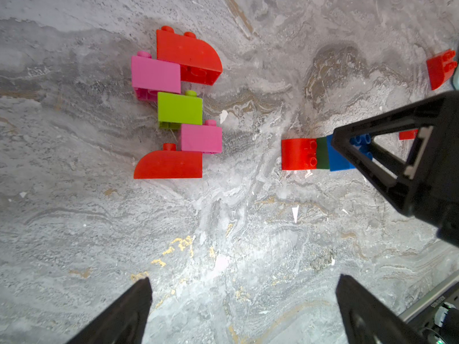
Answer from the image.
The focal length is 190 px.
Looking from the camera, where would a wedge on the dark green lego brick @ (322, 165) stop it from drifting sideways into the pink brick @ (156, 75), right or left?
Answer: Left.
Imagine wiping the image blank with a sideways stroke beginning at the right border. Does the dark green lego brick @ (322, 165) vanish ahead of the centre point?
Answer: Yes.
Turn the image a quarter turn counterclockwise. Which of the dark green lego brick @ (322, 165) or the pink brick @ (156, 75) would then be further right?
Answer: The dark green lego brick.
